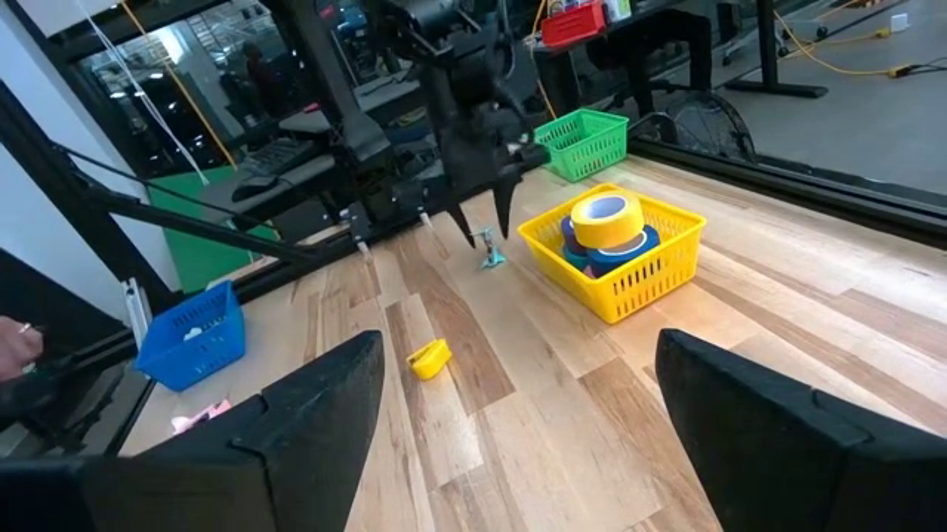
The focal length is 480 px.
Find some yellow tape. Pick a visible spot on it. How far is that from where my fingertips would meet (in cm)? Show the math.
Where the fingertips would meet: pixel (527, 348), depth ~ 10.9 cm
Yellow tape: pixel (607, 213), depth ~ 42.8 cm
Forward = object depth - fingertip depth = 42.8 - 10.9 = 31.9 cm
Right of the fingertips ~ 10.2 cm
Down from the fingertips ~ -6.6 cm
Total distance = sqrt(forward**2 + right**2 + down**2) = sqrt(31.9**2 + 10.2**2 + (-6.6)**2) = 34.1 cm
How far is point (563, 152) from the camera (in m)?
0.665
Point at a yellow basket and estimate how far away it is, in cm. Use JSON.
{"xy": [642, 280], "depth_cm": 38.5}
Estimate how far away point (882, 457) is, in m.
0.055
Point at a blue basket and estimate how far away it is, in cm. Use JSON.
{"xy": [175, 361], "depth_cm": 56.6}
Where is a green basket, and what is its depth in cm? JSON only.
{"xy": [583, 155], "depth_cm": 67.1}
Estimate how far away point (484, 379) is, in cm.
40.4
